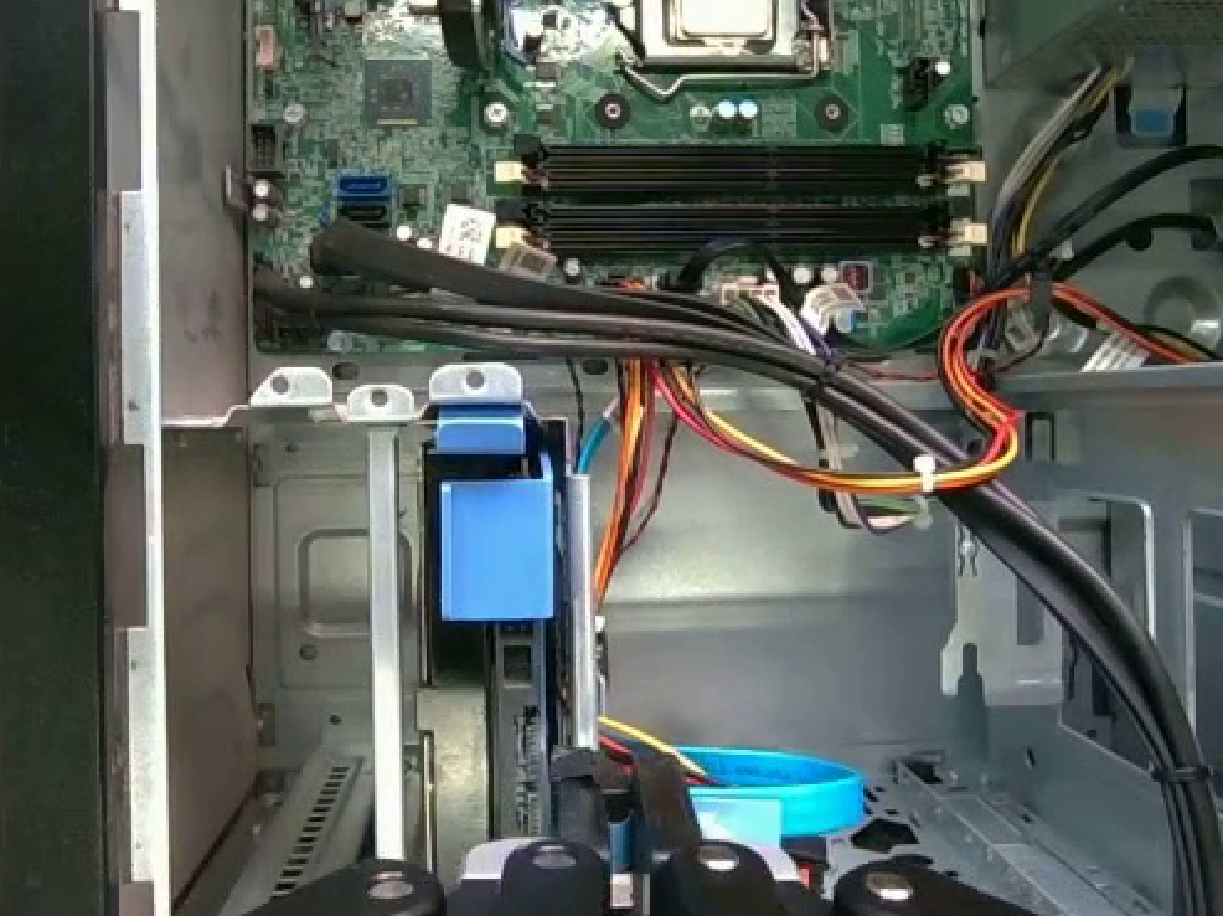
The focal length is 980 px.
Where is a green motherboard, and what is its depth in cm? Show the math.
Pixel: (393, 137)
Edges: (249, 68), (971, 68)
Size in pixels = 971 − 249 = 722 px
True size ≈ 24.3 cm
Distance from the camera = focal length × true size / size in pixels = 980 × 24.3 / 722 = 33.0 cm
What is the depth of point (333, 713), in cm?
33.2
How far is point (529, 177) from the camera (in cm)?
31.2
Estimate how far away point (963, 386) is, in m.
0.292
